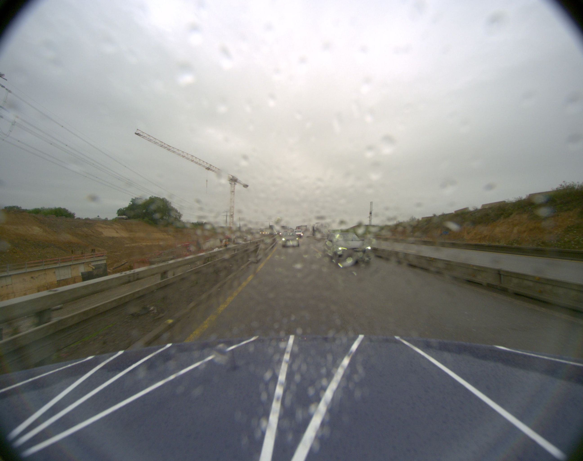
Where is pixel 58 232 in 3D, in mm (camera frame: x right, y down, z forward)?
(-58468, -37, 51132)

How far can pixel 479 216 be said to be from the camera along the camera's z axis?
22826 millimetres

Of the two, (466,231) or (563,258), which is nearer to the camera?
(563,258)

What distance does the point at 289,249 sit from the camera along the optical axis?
18584 millimetres

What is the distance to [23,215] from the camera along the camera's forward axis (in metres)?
47.6

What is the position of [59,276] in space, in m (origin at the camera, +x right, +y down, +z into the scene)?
(-37.32, 7.00, 32.83)

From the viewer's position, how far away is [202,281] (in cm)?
521

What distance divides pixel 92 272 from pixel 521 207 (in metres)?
61.7

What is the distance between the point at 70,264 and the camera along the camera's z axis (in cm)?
3420

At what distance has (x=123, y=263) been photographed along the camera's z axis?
54889 mm

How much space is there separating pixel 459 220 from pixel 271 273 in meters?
30.0

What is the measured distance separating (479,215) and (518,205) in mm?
5851

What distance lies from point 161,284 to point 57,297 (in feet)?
144

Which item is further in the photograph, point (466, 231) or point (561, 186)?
point (466, 231)

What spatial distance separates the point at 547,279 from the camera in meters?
6.24

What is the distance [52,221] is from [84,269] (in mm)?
34380

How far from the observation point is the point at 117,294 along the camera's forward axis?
293 cm

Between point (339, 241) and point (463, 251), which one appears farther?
point (463, 251)

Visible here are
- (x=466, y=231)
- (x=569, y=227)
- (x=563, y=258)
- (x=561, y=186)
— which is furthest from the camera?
(x=466, y=231)

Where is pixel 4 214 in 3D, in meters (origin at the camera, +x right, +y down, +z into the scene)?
(-62.43, -4.05, 44.42)

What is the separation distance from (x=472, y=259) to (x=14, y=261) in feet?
177

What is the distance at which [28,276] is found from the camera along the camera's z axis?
29.0 meters

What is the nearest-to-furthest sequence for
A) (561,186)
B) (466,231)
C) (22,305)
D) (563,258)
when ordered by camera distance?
(563,258) → (561,186) → (466,231) → (22,305)
